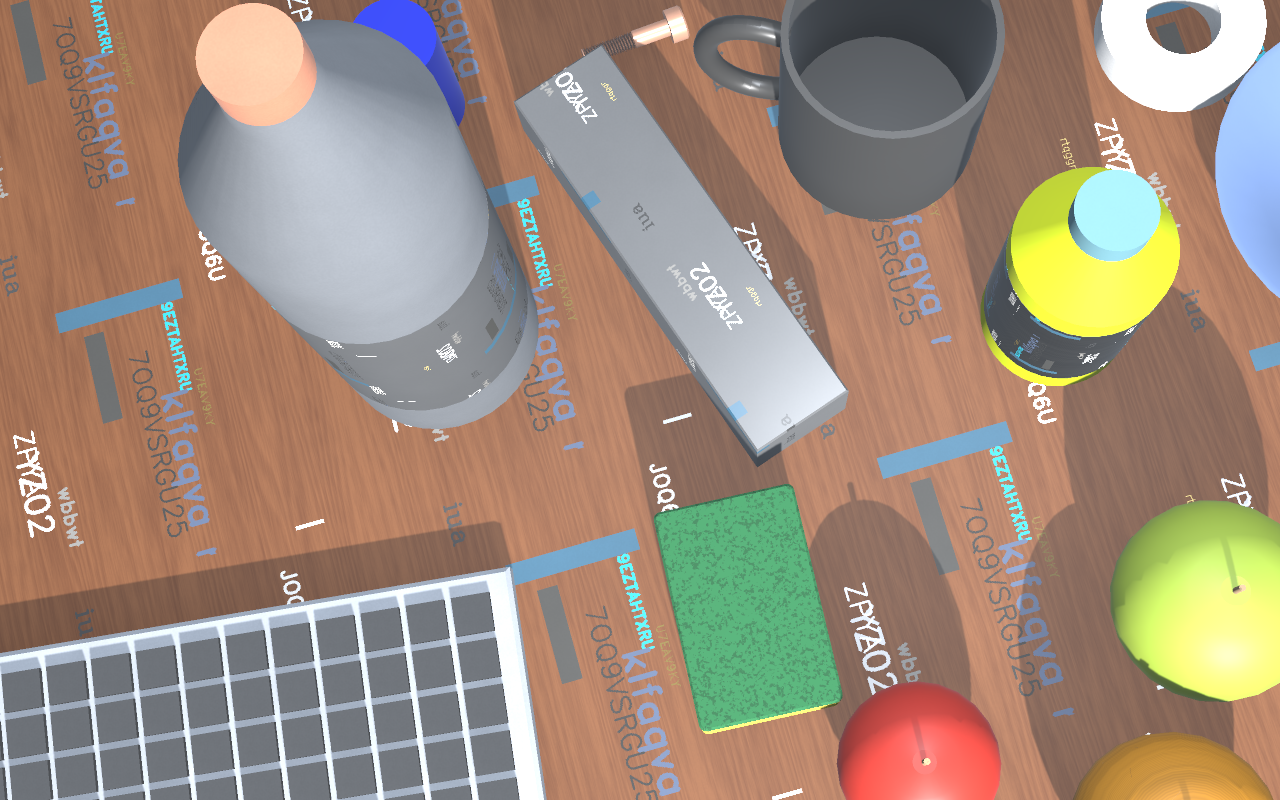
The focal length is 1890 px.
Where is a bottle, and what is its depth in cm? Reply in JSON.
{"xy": [357, 212], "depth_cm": 56.8}
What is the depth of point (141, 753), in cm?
77.8
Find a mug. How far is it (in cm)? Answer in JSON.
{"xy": [871, 88], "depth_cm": 82.8}
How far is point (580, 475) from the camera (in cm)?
80.4
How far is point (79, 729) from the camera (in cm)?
77.8
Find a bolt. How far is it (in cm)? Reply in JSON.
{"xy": [649, 33], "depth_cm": 83.2}
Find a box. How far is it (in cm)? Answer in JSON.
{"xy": [681, 256], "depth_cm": 78.3}
